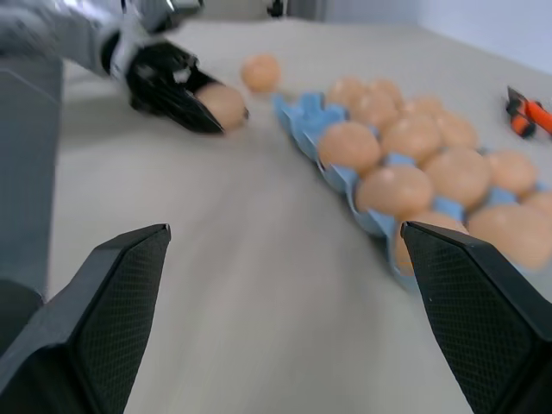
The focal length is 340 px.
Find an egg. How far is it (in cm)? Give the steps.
Position in the image: (348, 144)
Edges: (321, 139), (381, 155)
Apparent span = √((381 - 321)² + (155 - 139)²) = 62 px
Real span ≈ 4.4 cm
Distance = focal length × real span / apparent span = 340 × 4.4 / 62 = 24.1 cm
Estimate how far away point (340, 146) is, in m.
0.235
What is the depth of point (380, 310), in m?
0.182
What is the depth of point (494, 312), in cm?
6.4
